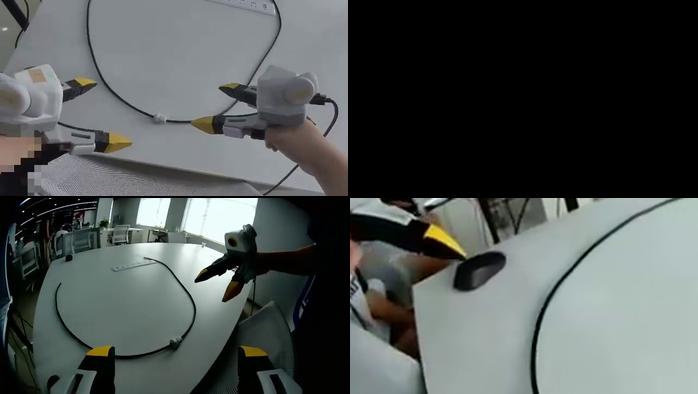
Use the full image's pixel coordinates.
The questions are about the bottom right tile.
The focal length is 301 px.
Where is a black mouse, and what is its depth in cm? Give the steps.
Position in the image: (478, 268)
Edge pixels: (454, 285), (504, 255)
Span in pixels = √((504 − 454)² + (285 − 255)²) = 58 px
True span ≈ 9.6 cm
Depth = focal length × true span ÷ span in pixels = 301 × 9.6 ÷ 58 = 49.8 cm
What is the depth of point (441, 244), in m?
0.278
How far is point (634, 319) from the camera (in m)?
0.347
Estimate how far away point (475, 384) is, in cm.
31.7
